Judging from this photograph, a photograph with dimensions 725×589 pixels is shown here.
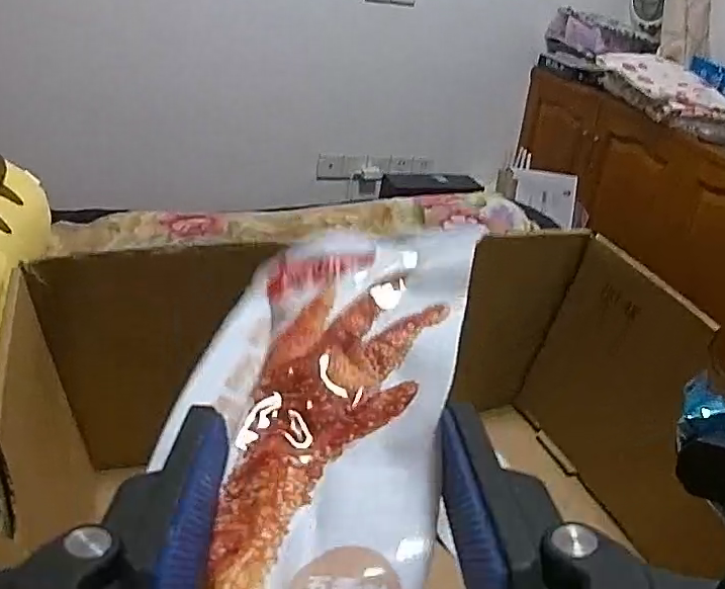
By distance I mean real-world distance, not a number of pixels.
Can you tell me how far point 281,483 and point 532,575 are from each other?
0.193 feet

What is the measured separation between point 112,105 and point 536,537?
6.248 feet

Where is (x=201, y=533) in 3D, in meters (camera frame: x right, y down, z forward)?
(-0.026, 0.040, 0.095)

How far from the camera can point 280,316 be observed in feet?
0.48

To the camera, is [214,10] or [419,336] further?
[214,10]

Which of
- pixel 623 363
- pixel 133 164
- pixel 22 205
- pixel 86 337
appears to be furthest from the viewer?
pixel 133 164

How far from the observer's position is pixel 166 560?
0.08 metres

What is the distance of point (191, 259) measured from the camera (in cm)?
25.7

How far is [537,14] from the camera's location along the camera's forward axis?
79.38 inches

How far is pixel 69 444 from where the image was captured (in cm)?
24.1

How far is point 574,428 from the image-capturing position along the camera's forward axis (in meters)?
0.35

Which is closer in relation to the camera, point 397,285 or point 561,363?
point 397,285

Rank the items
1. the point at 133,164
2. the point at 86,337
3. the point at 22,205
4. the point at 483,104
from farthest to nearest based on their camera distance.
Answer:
the point at 483,104 → the point at 133,164 → the point at 22,205 → the point at 86,337

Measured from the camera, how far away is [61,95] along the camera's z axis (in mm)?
1634

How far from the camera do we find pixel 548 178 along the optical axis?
201.3 centimetres

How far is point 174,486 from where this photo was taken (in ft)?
0.30

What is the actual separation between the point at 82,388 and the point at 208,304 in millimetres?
73

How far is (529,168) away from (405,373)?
7.309 ft

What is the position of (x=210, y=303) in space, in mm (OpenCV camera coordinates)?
(-67, 4, 271)

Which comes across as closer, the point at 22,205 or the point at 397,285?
the point at 397,285

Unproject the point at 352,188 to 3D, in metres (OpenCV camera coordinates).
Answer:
(-0.035, -0.370, 2.158)

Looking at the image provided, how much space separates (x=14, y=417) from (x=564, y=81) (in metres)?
2.11

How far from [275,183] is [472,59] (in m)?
0.82
